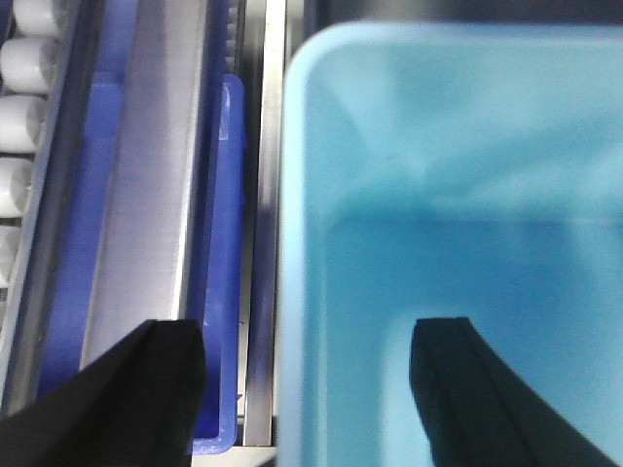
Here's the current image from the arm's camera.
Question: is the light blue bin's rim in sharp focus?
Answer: No, the rim looks soft and blurry.

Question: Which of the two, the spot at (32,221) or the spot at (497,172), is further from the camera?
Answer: The spot at (32,221)

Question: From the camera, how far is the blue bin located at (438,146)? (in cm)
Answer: Approximately 16.4 cm

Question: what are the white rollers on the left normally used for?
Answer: They let boxes or bins roll along easily.

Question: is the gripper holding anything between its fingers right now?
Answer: No, there's nothing gripped between the two dark fingers.

